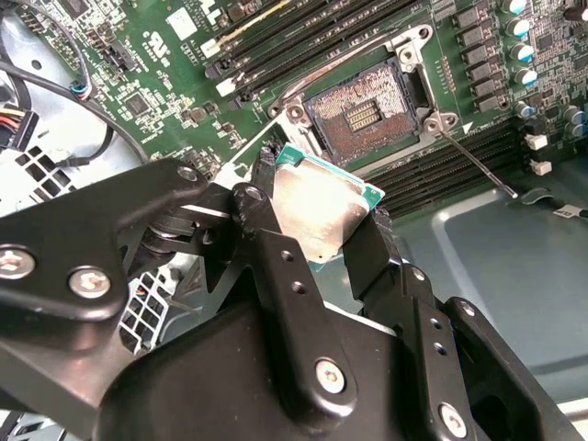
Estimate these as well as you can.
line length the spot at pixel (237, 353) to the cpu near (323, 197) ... 87mm
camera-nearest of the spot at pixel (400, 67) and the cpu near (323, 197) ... the cpu near (323, 197)
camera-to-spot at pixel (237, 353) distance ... 68mm
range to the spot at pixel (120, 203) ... 85mm
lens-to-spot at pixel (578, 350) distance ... 161mm
